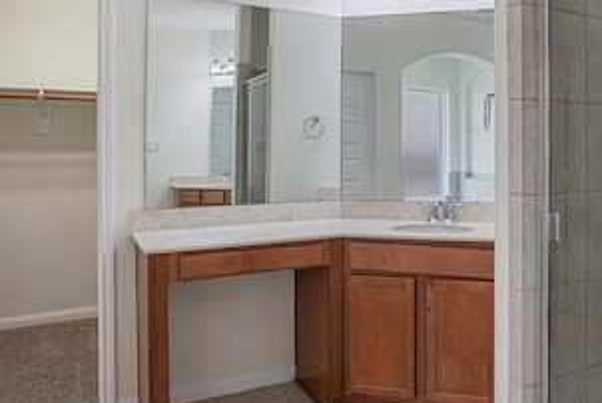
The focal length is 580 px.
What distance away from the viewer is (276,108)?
3.10 metres

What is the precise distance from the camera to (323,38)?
3.14m

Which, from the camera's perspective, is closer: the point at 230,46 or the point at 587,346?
the point at 587,346

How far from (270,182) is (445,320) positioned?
1.18m

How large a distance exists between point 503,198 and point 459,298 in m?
0.65

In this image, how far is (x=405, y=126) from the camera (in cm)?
301

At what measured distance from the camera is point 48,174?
14.5 ft

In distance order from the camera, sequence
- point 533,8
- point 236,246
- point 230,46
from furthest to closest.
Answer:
point 230,46 > point 236,246 > point 533,8

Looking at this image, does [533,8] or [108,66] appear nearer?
[533,8]

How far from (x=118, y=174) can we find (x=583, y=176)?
2.06 m

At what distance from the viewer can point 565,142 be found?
1.90 metres

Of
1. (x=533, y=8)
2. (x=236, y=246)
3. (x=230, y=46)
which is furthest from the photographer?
(x=230, y=46)

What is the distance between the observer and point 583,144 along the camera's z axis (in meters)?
1.91

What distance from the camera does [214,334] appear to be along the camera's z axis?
3.12 metres

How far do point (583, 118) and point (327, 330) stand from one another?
4.99 feet

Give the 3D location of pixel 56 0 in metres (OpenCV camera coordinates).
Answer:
(-1.64, -1.40, 4.28)

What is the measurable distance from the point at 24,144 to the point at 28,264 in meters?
0.82

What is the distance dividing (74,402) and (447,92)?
2415mm

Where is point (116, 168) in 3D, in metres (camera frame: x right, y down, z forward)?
(-0.82, -0.16, 2.87)

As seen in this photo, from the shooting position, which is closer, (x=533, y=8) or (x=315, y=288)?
(x=533, y=8)

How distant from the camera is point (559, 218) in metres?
1.92

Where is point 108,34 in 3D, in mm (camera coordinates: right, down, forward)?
(-853, -773, 2805)

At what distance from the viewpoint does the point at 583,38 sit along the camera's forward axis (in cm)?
185
